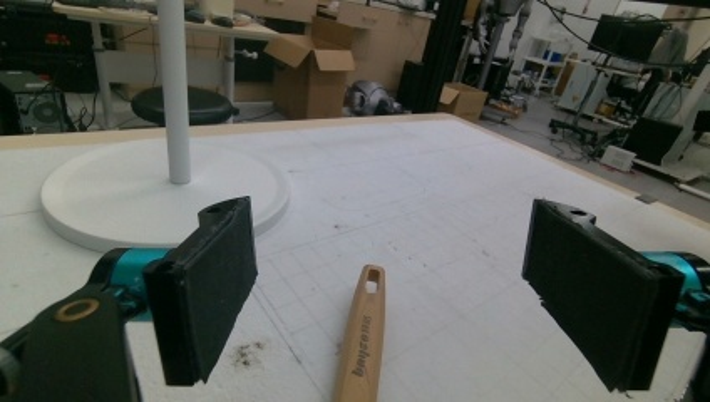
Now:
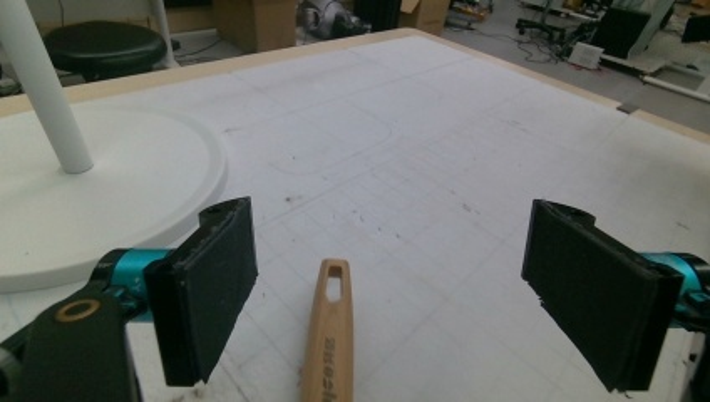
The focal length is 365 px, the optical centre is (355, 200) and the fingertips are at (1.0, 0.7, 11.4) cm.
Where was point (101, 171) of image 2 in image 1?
[195, 185]
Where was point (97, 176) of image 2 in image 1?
[193, 189]
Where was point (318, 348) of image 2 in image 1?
[357, 322]
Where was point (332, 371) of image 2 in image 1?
[367, 337]
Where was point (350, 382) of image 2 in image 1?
[380, 352]
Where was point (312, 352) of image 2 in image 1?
[351, 327]
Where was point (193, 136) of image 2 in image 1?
[265, 171]
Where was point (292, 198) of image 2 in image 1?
[339, 226]
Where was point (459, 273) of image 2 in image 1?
[474, 299]
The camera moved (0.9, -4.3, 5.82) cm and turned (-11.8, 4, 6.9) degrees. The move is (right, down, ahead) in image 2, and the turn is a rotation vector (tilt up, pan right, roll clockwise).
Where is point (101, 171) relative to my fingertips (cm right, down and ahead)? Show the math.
Same point in image 1: (195, 185)
Lens distortion: small
With the camera's turn undone = (195, 185) rotated by (11.8, -4, -6.9) degrees = (154, 129)
Parallax in x = 154 - 101 = 53 px
Pixels from centre = 154 - 355 = -201 px
Depth = (focal length * move right - pixels from centre * move ahead) / parallax = (365 * 0.9 - (-201) * 5.82) / 53 = (328.5 - (-1169.82)) / 53 = 1498.32 / 53 = 28.3 cm
Right of the camera ≈ -19.9 cm
Down from the camera ≈ -2.3 cm
Offset = (right, down, depth) - fingertips = (-19.9, -2.3, 28.3) - (1.0, 0.7, 11.4) = (-20.9, -3.0, 16.9) cm
Between the fingers? no
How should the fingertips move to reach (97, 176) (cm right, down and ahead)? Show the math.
Same point in image 1: (193, 189)
Lens distortion: small
With the camera's turn undone = (193, 189) rotated by (11.8, -4, -6.9) degrees = (152, 133)
Parallax in x = 152 - 97 = 55 px
Pixels from centre = 152 - 355 = -203 px
Depth = (focal length * move right - pixels from centre * move ahead) / parallax = (365 * 0.9 - (-203) * 5.82) / 55 = (328.5 - (-1181.46)) / 55 = 1509.96 / 55 = 27.5 cm
Right of the camera ≈ -19.6 cm
Down from the camera ≈ -1.8 cm
Offset = (right, down, depth) - fingertips = (-19.6, -1.8, 27.5) - (1.0, 0.7, 11.4) = (-20.6, -2.5, 16.1) cm
Between the fingers? no
